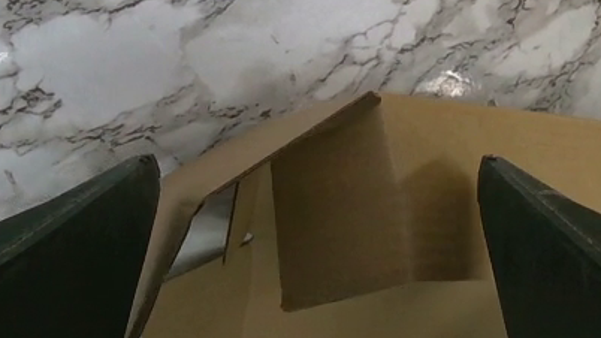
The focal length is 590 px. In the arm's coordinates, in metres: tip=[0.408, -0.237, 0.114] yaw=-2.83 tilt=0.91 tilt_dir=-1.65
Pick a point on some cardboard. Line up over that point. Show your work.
Cardboard: at (344, 328)
Where the gripper would land: (219, 131)
Error right in the image: about 0.056 m
Error up in the image: about -0.091 m
Image right, in the arm's axes = (cos(yaw), sin(yaw)) = (cos(-2.83), sin(-2.83)) = (-0.952, -0.307)
Image up, in the arm's axes = (-sin(yaw), cos(yaw)) = (0.307, -0.952)
Move = error right * image right + error up * image up = 0.056 * (-0.952, -0.307) + (-0.091) * (0.307, -0.952) = (-0.081, 0.069) m
Target = tip + move = (0.408, -0.237) + (-0.081, 0.069) = (0.327, -0.168) m
Distance to move = sqrt((-0.081)^2 + 0.069^2) = 0.106 m
Lined up to begin with (within 0.02 m)? 0.106 >= 0.02, so no
